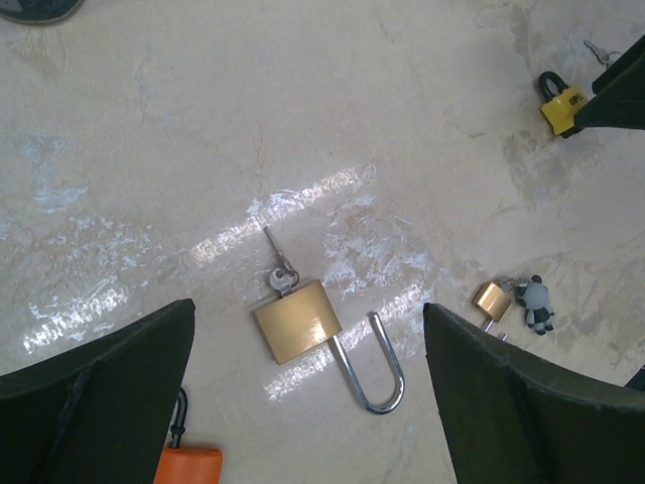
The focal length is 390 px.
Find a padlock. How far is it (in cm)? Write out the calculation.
Pixel: (560, 106)
Endpoints: (547, 71), (578, 131)
Size in pixels = sqrt((578 - 547)^2 + (131 - 71)^2) = 68 px
Actual size: about 7.3 cm
Depth = focal length * actual size / size in pixels = 390 * 7.3 / 68 = 41.9 cm
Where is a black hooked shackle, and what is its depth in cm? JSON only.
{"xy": [547, 76], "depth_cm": 41.2}
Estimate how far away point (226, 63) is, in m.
0.31
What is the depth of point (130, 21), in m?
0.29
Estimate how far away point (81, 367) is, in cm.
8.3
